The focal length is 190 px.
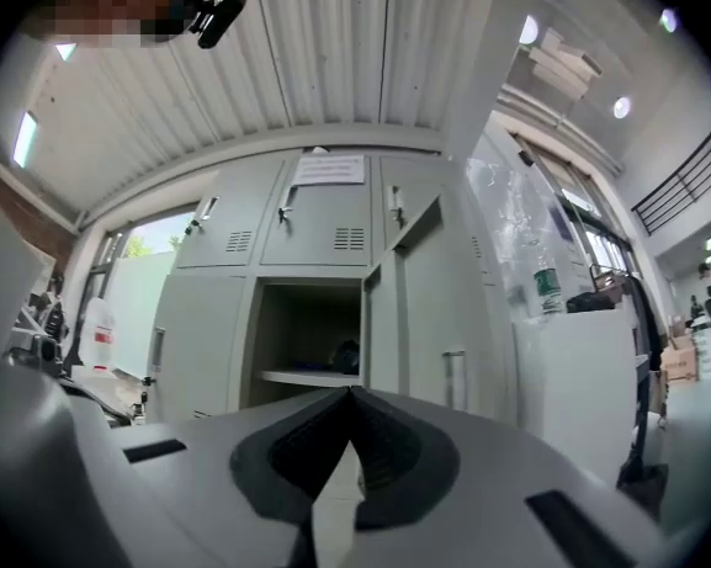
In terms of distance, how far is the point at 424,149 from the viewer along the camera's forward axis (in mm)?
1308

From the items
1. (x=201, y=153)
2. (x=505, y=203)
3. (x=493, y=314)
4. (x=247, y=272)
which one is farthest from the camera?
(x=201, y=153)

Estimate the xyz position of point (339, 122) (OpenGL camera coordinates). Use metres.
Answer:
(-0.127, 1.350, -1.291)

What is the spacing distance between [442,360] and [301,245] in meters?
0.38

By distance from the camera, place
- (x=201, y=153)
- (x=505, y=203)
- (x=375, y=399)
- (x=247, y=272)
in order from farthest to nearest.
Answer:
1. (x=201, y=153)
2. (x=505, y=203)
3. (x=247, y=272)
4. (x=375, y=399)

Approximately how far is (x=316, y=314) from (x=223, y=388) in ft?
1.42

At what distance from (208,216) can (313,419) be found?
665 millimetres

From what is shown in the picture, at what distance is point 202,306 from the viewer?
36.3 cm

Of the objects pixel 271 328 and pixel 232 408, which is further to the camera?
pixel 271 328

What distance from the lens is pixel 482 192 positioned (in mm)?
508

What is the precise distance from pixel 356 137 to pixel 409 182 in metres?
1.14

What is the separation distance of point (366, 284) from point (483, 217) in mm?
405

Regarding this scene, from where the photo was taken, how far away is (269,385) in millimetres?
409

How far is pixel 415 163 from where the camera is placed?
0.55m

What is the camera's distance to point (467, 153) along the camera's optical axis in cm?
119.4

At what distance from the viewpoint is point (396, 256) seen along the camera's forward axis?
257 mm

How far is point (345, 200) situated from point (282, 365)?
0.51 meters

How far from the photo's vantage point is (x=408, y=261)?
9.55 inches

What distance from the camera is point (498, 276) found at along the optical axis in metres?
0.39

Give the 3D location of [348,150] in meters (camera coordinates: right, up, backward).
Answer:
(-0.055, 1.053, -1.309)

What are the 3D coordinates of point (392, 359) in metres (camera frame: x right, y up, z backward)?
(0.047, -0.094, -0.220)

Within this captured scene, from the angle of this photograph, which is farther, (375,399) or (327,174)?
(327,174)

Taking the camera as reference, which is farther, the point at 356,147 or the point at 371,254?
the point at 356,147
